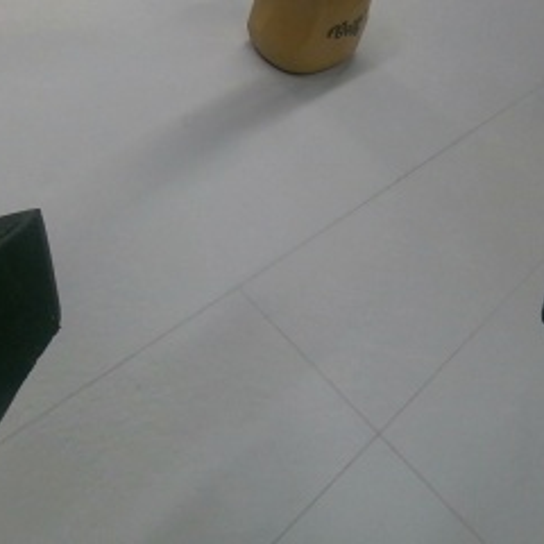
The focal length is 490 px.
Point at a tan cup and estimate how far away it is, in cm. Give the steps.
Location: (304, 30)
Opposite edges: (252, 36), (359, 36)
Span in the image = 359 - 252 = 107 px
Physical span: about 7.4 cm
Distance from the camera = focal length * physical span / span in the image = 490 * 7.4 / 107 = 33.9 cm
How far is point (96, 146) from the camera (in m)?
0.280
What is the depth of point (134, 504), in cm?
17.8
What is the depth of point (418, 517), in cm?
19.1
